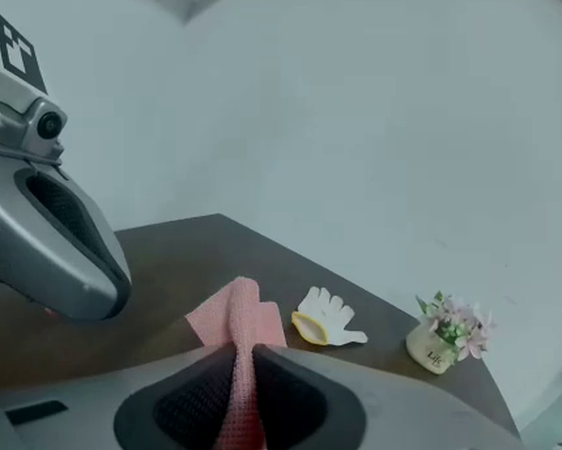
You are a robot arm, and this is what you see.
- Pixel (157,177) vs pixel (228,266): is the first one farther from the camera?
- yes
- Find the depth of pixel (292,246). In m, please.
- ~0.715 metres
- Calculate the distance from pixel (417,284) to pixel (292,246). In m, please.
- ~0.454 metres
